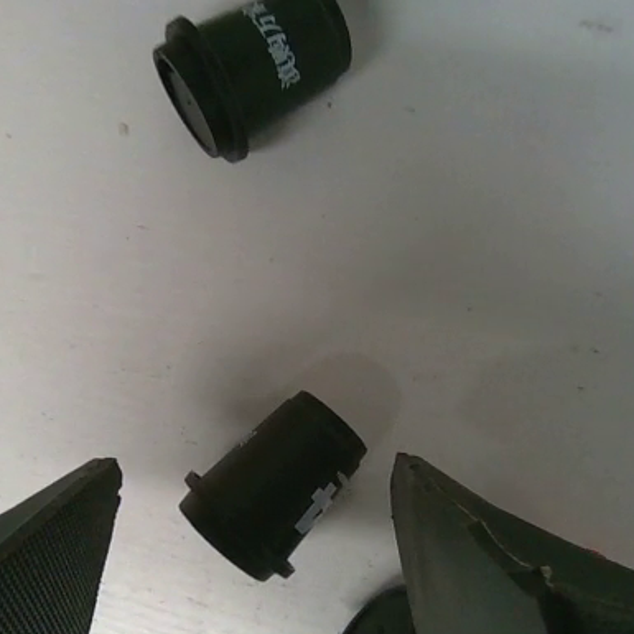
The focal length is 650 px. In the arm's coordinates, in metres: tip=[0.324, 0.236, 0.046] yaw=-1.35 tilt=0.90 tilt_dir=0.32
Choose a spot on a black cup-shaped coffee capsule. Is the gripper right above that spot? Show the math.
Black cup-shaped coffee capsule: pixel (267, 493)
Spot straight below the gripper: (235, 474)
Gap right in the image ≈ 0.008 m
Gap up in the image ≈ -0.004 m
Image right, in the arm's axes = (cos(yaw), sin(yaw)) = (cos(-1.35), sin(-1.35)) = (0.219, -0.976)
Image up, in the arm's axes = (-sin(yaw), cos(yaw)) = (0.976, 0.219)
Move = gap right · image right + gap up · image up = 0.008 · (0.219, -0.976) + (-0.004) · (0.976, 0.219) = (-0.002, -0.009) m
Target = tip + move = (0.324, 0.236) + (-0.002, -0.009) = (0.322, 0.227) m
Length of the move = √((-0.002)² + (-0.009)²) = 0.009 m
Lined up (within 0.02 m)? 0.009 < 0.02, so yes
